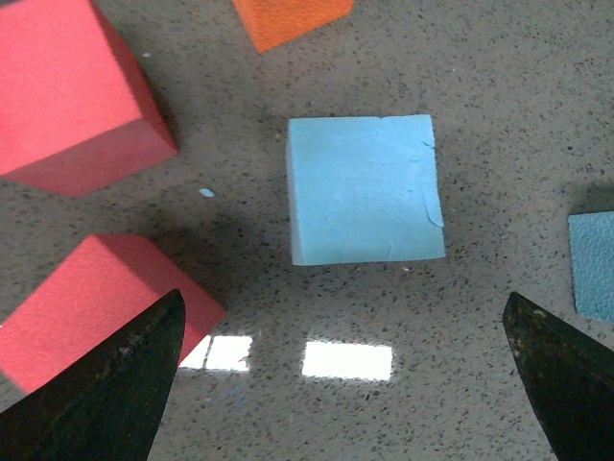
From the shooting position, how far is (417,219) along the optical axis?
147 mm

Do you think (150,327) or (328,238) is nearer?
(150,327)

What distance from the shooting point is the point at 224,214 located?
0.647ft

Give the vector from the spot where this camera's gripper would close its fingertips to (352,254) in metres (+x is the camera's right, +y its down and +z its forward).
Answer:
(0.007, -0.011, 0.041)

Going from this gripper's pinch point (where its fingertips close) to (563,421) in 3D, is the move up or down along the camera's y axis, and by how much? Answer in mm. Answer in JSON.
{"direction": "down", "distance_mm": 21}

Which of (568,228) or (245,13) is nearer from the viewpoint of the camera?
(245,13)

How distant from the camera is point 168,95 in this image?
0.651ft

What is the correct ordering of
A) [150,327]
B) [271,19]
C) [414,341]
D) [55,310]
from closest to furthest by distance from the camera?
[150,327] < [55,310] < [271,19] < [414,341]

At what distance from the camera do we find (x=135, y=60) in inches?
7.64

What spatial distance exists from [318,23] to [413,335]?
176mm

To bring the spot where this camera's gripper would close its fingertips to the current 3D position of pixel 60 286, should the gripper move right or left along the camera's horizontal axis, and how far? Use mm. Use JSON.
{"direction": "left", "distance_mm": 95}

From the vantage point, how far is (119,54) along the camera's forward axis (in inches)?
5.98

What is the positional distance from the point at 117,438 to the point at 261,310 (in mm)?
127

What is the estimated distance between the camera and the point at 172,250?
0.632 feet

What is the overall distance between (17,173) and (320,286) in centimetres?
13.7

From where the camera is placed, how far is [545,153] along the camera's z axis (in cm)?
22.0

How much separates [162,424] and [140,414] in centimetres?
12.9

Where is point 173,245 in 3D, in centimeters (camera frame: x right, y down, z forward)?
(-6.7, 0.5, 19.3)

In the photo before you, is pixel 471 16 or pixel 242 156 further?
pixel 471 16

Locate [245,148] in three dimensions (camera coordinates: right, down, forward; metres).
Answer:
(-0.032, -0.046, 0.201)

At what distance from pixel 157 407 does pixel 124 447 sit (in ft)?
0.041

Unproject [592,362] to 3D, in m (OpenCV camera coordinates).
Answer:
(0.055, 0.024, 0.073)

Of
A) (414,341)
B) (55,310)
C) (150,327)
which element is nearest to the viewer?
(150,327)

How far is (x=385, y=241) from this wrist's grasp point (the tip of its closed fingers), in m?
0.050

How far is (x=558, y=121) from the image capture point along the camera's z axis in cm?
22.3

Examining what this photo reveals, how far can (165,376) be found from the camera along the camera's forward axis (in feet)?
0.286
